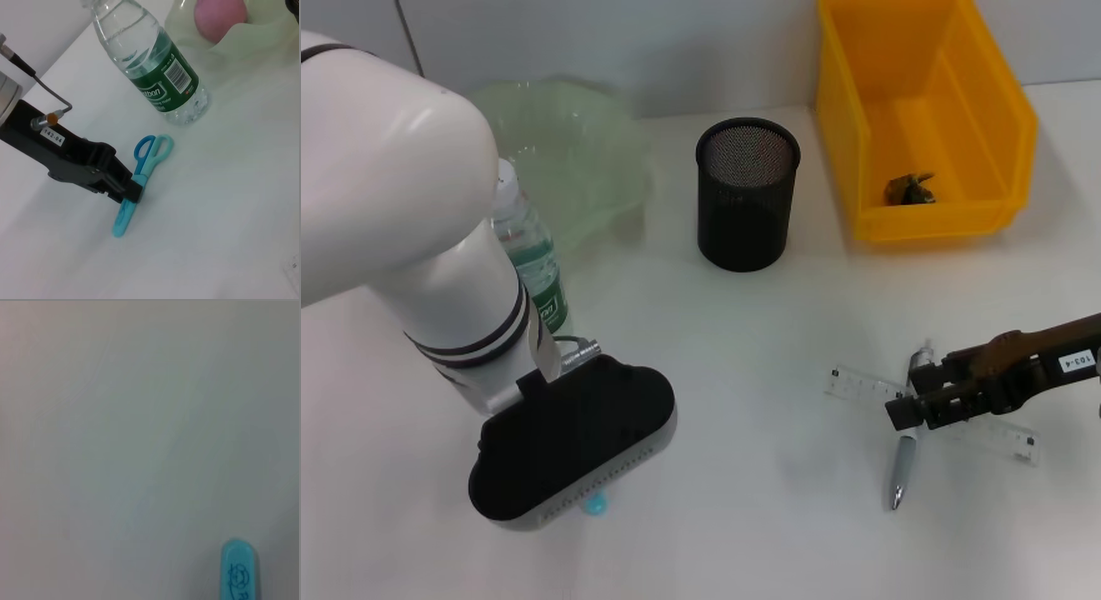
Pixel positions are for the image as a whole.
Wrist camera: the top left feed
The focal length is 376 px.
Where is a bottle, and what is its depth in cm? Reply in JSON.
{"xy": [154, 66], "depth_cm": 36.3}
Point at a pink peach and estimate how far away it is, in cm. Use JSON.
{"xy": [218, 16], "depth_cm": 43.3}
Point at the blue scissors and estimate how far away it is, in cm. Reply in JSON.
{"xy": [140, 178], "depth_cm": 40.0}
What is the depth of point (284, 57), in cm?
39.8
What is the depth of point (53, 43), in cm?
80.9
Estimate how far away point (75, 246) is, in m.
0.407
